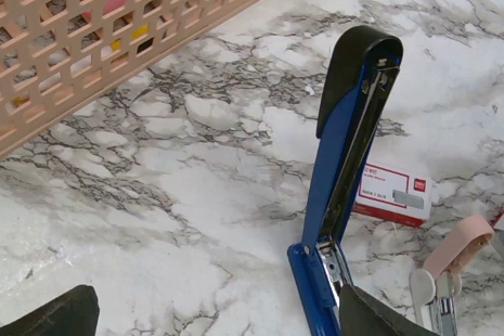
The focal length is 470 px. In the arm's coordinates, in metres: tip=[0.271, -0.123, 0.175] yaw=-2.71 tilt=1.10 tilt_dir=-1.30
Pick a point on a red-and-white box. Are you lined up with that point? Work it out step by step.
Red-and-white box: at (392, 193)
Spot straight below the gripper: (148, 315)
Gap right in the image ≈ 0.176 m
Gap up in the image ≈ 0.092 m
Image right, in the arm's axes = (cos(yaw), sin(yaw)) = (cos(-2.71), sin(-2.71)) = (-0.908, -0.418)
Image up, in the arm's axes = (-sin(yaw), cos(yaw)) = (0.418, -0.908)
Move = gap right × image right + gap up × image up = 0.176 × (-0.908, -0.418) + 0.092 × (0.418, -0.908) = (-0.121, -0.157) m
Goal = tip + move = (0.271, -0.123) + (-0.121, -0.157) = (0.150, -0.280) m
Length of the move = √((-0.121)² + (-0.157)²) = 0.198 m
Lined up (within 0.02 m)? 0.198 ≥ 0.02, so no
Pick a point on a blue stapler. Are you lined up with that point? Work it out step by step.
Blue stapler: at (364, 65)
Spot straight below the gripper: (148, 315)
Gap right in the image ≈ 0.077 m
Gap up in the image ≈ 0.111 m
Image right, in the arm's axes = (cos(yaw), sin(yaw)) = (cos(-2.71), sin(-2.71)) = (-0.908, -0.418)
Image up, in the arm's axes = (-sin(yaw), cos(yaw)) = (0.418, -0.908)
Move = gap right × image right + gap up × image up = 0.077 × (-0.908, -0.418) + 0.111 × (0.418, -0.908) = (-0.024, -0.133) m
Goal = tip + move = (0.271, -0.123) + (-0.024, -0.133) = (0.247, -0.256) m
Length of the move = √((-0.024)² + (-0.133)²) = 0.135 m
Lined up (within 0.02 m)? 0.135 ≥ 0.02, so no
